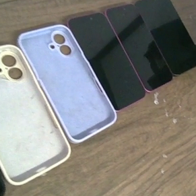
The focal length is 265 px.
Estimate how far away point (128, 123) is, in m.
0.374
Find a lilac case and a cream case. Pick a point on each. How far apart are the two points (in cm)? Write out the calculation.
Lilac case: at (67, 84), depth ~ 34.0 cm
Cream case: at (9, 114), depth ~ 29.1 cm
Difference across the image ~ 6.7 cm
Depth difference = 34.0 - 29.1 = 4.9 cm
Total distance = sqrt(difference across the image**2 + depth difference**2) = sqrt(6.7**2 + 4.9**2) = 8.3 cm
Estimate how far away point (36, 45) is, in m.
0.335
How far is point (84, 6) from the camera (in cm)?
40.1
